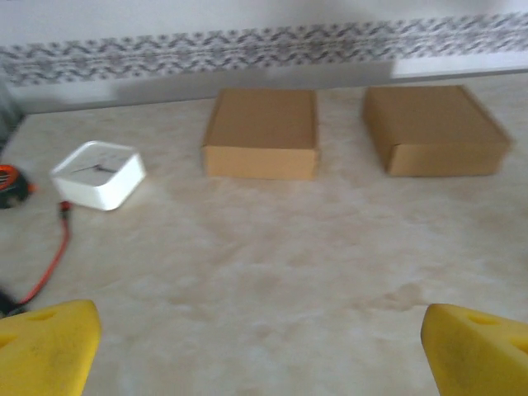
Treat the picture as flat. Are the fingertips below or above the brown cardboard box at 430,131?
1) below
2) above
1) below
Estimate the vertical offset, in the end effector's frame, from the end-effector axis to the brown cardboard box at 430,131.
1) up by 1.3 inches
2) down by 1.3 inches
2) down by 1.3 inches
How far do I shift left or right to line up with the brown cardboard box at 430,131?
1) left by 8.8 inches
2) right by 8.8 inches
2) right by 8.8 inches
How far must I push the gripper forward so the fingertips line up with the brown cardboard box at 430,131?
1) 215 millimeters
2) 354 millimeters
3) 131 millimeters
2) 354 millimeters
